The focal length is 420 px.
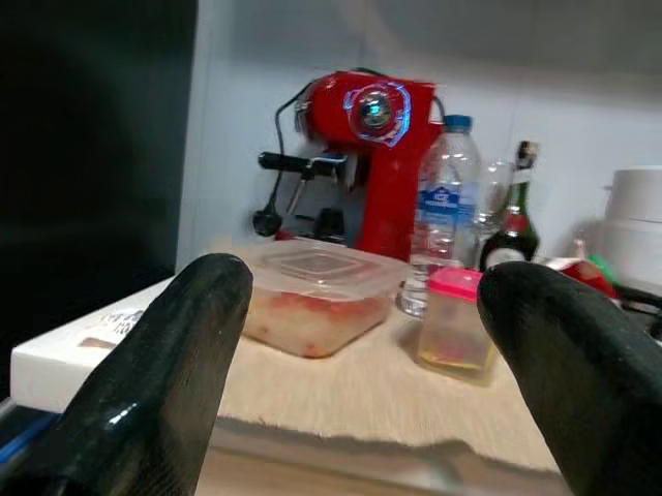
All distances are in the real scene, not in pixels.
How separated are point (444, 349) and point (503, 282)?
0.24 meters

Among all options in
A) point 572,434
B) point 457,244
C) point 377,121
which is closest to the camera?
point 572,434

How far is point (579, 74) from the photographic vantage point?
2.732 ft

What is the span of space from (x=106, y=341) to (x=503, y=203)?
61.3cm

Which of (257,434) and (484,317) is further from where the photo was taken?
(257,434)

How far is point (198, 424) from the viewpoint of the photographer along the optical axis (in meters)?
0.07

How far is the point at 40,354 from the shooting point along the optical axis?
0.863 ft

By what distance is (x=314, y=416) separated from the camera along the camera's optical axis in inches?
10.04

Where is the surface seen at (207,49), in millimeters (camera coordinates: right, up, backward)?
(-242, 391, -822)

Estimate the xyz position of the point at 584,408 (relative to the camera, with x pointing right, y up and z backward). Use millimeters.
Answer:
(40, -25, -65)

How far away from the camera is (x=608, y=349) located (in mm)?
62

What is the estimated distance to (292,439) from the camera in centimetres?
24.7

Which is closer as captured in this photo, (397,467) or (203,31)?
(397,467)

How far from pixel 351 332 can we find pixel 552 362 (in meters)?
0.28

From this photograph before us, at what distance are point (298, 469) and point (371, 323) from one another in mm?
160

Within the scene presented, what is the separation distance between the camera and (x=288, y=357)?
0.31m

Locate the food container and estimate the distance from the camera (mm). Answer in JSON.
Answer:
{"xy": [316, 293], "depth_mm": 299}

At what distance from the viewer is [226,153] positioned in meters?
0.83
